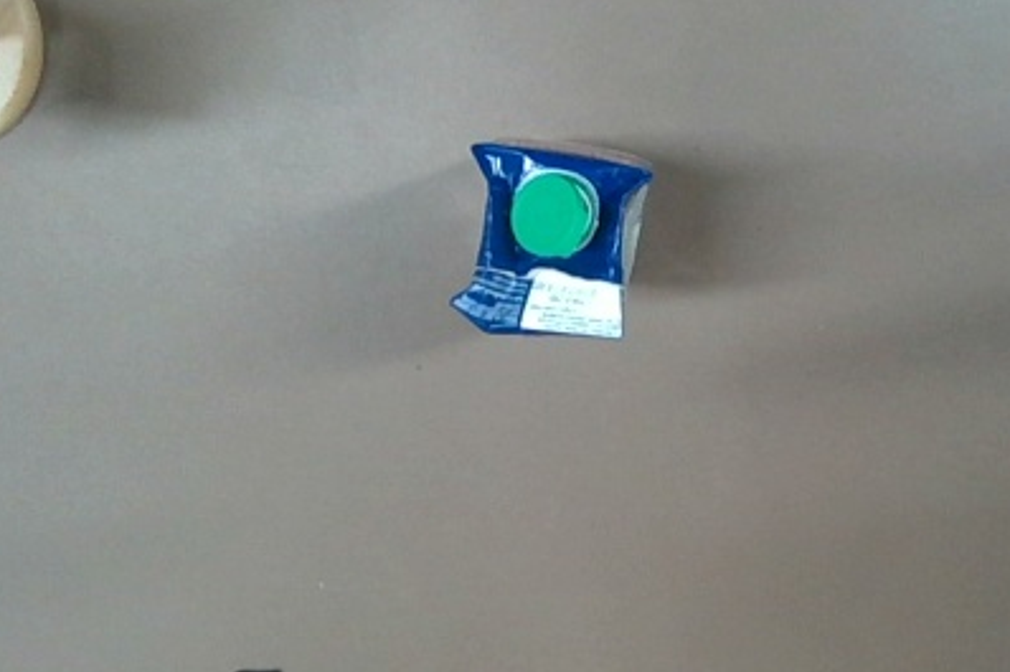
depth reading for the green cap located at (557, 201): 36.9 centimetres
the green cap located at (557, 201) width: 3.2 centimetres
